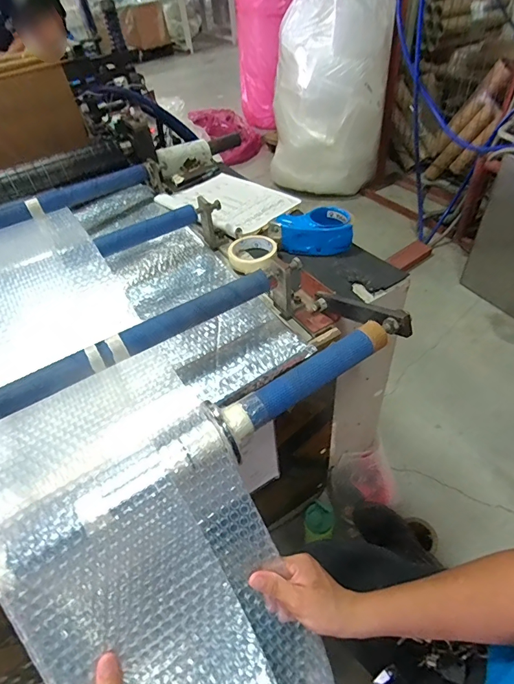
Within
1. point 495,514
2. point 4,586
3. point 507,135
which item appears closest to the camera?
point 4,586

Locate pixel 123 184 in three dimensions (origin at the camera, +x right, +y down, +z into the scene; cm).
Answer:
(-31.0, -36.5, 91.3)

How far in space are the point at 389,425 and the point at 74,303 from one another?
1.163m

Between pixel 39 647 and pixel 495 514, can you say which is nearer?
pixel 39 647

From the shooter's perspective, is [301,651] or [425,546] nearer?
[301,651]

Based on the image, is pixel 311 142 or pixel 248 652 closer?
pixel 248 652

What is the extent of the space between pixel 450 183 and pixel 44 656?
2.725 meters

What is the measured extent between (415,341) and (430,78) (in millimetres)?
1809

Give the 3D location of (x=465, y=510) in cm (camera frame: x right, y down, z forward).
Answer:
(60.5, 49.0, 114.5)

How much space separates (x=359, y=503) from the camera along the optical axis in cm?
105.3

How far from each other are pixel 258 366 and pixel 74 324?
28.1 centimetres

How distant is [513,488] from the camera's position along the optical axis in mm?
1158

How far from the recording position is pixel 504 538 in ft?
3.594

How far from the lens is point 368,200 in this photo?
2.370 m

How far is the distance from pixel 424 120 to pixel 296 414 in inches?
94.17

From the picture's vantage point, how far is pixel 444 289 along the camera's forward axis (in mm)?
1799

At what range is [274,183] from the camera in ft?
8.707

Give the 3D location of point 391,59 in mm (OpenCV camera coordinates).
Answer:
(703, -1475, 2053)

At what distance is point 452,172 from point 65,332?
2485 millimetres

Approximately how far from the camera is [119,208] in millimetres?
967

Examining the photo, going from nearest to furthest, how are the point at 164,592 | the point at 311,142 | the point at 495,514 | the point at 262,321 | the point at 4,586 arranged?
the point at 4,586, the point at 164,592, the point at 262,321, the point at 495,514, the point at 311,142

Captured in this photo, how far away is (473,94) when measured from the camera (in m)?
2.142

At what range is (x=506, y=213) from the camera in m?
1.478
